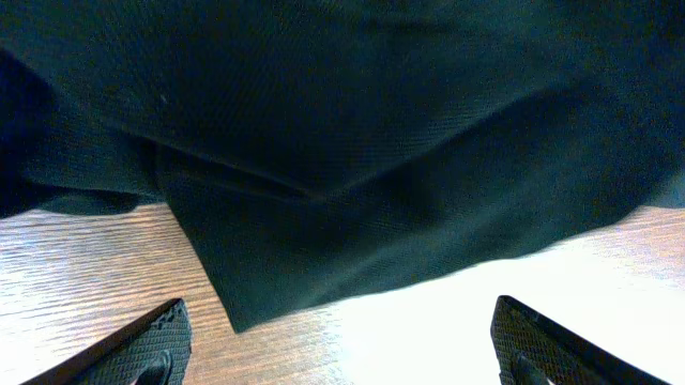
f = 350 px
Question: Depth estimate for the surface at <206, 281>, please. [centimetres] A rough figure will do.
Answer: 12

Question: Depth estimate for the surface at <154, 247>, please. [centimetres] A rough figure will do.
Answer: 11

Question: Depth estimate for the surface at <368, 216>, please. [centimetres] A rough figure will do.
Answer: 13

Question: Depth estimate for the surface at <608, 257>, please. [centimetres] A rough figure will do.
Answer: 20

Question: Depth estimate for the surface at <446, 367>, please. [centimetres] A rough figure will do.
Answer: 18

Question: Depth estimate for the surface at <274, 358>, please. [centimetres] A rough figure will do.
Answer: 14

